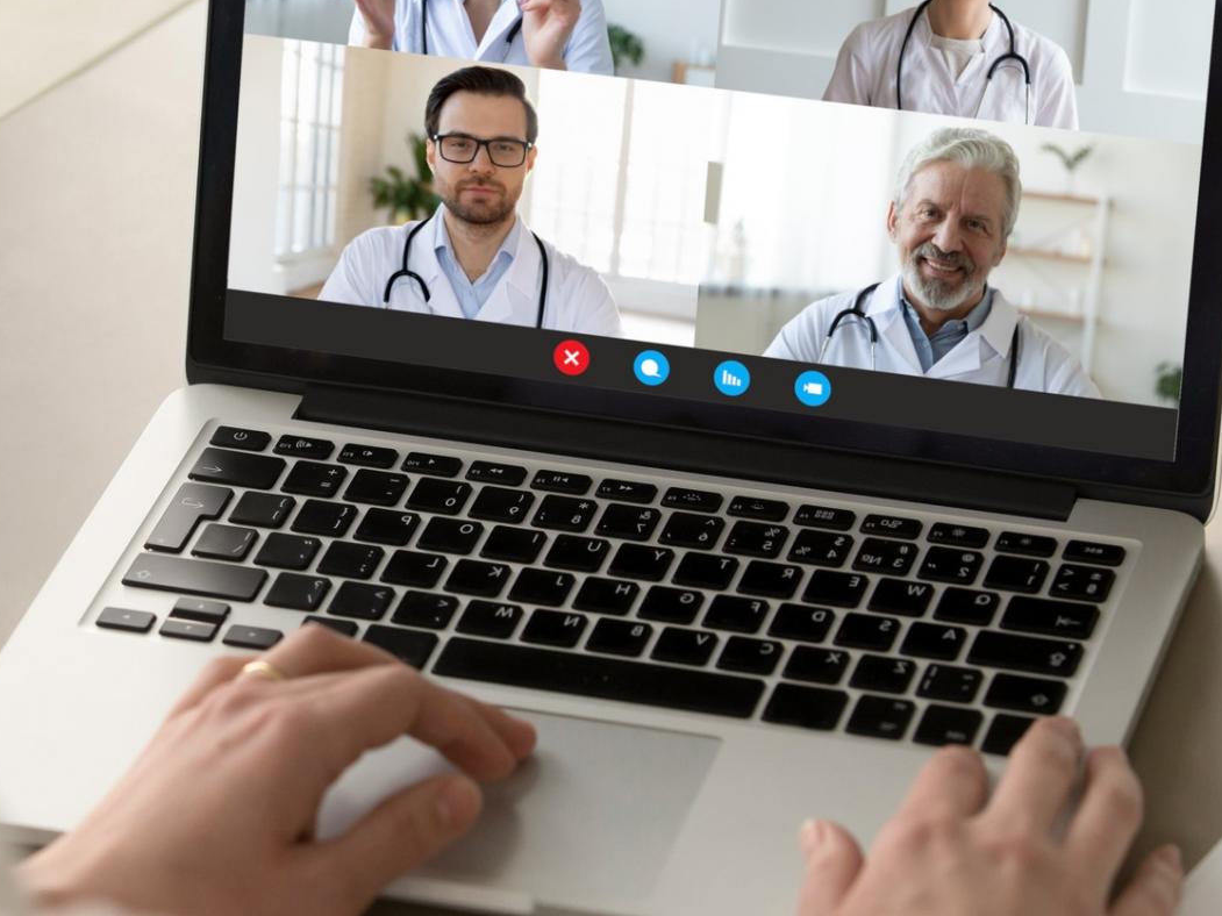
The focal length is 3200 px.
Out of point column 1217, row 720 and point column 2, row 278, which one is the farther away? Point column 2, row 278, by depth.
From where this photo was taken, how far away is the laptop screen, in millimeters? Around 958 millimetres.
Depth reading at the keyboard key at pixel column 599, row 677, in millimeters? That's 864 millimetres.
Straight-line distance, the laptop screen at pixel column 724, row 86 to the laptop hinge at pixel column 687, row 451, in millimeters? Roughly 111 millimetres in a straight line.
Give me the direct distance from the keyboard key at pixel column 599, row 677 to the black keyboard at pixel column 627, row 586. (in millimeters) Somewhere around 42 millimetres.
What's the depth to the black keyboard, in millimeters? Looks like 898 millimetres.
